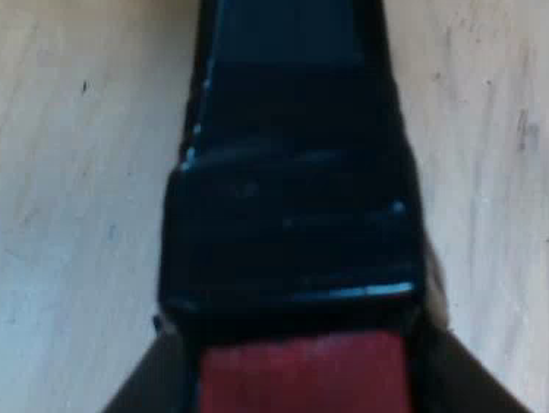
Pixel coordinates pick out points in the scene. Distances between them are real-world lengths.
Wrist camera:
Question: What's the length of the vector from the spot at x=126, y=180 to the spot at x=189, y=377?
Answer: Going straight from the spot at x=126, y=180 to the spot at x=189, y=377 covers 0.186 m.

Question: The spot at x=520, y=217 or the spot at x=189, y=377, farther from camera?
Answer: Looking at the spot at x=520, y=217 and the spot at x=189, y=377, the one further back is the spot at x=520, y=217.

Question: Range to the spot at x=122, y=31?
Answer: The camera's distance to the spot at x=122, y=31 comes out to 0.278 m.

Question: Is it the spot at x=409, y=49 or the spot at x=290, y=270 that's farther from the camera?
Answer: Of the spot at x=409, y=49 and the spot at x=290, y=270, the camera is farther from the spot at x=409, y=49.

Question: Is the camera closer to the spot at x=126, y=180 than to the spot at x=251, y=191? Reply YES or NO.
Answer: NO

